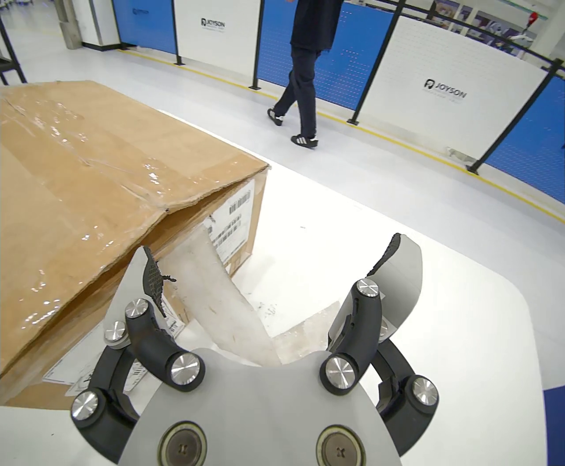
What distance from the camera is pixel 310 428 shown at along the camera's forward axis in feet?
0.161

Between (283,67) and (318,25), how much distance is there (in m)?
1.290

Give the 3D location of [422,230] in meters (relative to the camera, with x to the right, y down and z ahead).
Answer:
(1.075, -0.001, 1.381)

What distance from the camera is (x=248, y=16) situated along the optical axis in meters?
2.253

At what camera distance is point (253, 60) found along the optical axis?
8.331ft

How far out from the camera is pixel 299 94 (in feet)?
5.280

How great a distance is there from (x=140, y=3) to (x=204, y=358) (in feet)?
15.050

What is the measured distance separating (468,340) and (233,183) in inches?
15.81

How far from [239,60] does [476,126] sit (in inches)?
110.81

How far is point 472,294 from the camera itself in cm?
33.6

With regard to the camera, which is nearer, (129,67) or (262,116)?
(262,116)

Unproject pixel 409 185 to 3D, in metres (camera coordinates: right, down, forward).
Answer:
(1.214, -0.376, 1.702)

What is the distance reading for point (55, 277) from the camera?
10.5 centimetres

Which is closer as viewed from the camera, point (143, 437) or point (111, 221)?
point (143, 437)

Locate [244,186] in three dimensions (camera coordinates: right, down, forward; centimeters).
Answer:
(-2.0, -4.0, 19.4)

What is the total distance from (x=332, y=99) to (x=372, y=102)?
1.486 ft

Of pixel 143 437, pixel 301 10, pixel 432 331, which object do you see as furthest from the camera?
pixel 301 10

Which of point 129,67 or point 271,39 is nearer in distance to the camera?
point 271,39

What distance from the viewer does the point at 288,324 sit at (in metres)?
0.270

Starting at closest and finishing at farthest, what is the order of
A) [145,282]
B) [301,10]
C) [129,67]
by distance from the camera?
[145,282] → [301,10] → [129,67]

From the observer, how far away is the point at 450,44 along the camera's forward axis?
1.616 metres

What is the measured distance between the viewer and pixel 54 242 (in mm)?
118

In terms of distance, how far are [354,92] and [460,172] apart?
1.420 metres
